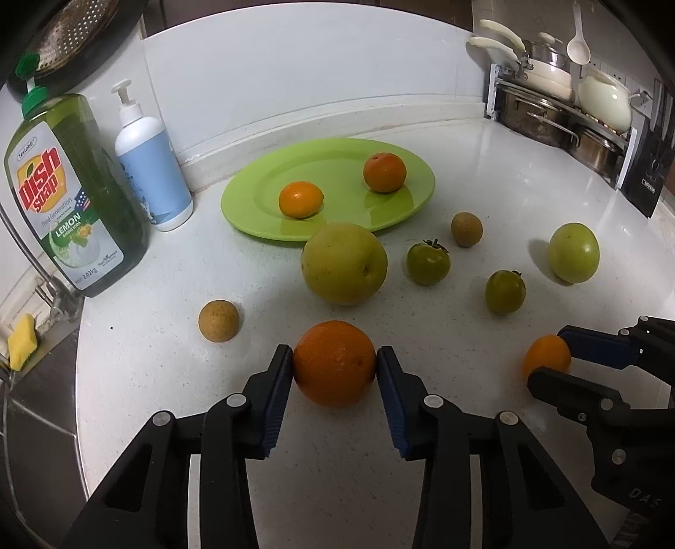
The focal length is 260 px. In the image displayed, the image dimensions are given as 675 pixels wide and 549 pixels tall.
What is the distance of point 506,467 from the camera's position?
0.147 ft

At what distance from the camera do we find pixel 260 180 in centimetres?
27.2

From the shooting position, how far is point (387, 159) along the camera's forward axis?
0.711ft

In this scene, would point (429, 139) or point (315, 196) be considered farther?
point (429, 139)

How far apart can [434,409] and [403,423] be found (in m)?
0.01

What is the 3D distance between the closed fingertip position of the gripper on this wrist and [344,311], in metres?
0.04

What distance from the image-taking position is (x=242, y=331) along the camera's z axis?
6.33 inches

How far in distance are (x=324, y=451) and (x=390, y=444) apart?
1.30 inches

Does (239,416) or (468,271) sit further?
(468,271)

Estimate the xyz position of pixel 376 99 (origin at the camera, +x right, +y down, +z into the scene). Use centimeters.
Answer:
(7.5, -33.3, 36.8)

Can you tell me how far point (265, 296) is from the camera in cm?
17.8

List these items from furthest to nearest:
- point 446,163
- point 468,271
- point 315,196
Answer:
point 446,163 → point 315,196 → point 468,271

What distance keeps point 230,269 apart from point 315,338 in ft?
0.41

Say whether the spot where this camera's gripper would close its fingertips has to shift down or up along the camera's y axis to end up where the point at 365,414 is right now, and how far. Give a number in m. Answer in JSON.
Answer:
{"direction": "down", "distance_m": 0.031}

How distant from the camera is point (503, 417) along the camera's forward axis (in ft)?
0.21

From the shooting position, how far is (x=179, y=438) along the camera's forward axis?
61 millimetres

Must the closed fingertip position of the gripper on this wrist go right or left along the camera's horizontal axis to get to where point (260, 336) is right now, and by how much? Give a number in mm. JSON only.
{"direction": "left", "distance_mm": 47}

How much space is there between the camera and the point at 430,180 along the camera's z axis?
22.6 centimetres

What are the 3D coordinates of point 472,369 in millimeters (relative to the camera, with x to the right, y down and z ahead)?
(79, 47, 129)

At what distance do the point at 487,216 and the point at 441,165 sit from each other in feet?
0.38

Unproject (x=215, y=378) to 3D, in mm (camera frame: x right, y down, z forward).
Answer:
(-73, 56, 140)

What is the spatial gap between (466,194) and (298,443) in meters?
0.27

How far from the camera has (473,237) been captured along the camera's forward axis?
0.18 metres

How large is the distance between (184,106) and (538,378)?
1.406 ft

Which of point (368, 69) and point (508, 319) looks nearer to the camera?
point (508, 319)

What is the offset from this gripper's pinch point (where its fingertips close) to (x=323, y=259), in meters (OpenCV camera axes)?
(-0.006, -0.050, 0.007)

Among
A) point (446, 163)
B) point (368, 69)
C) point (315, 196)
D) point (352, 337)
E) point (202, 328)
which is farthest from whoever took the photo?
point (368, 69)
